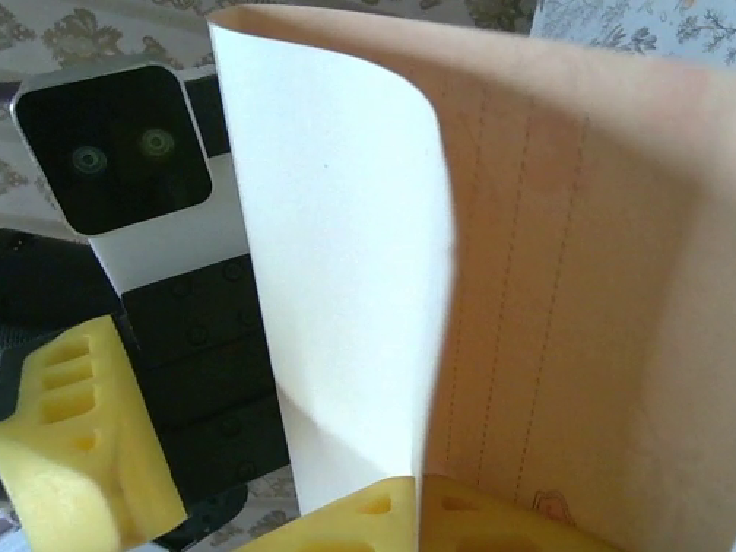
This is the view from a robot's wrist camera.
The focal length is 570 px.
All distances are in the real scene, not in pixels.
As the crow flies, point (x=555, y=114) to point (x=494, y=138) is 0.008 metres.
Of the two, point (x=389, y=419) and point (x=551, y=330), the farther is point (x=389, y=419).
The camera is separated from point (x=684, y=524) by 0.064 metres.
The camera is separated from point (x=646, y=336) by 0.063 metres.
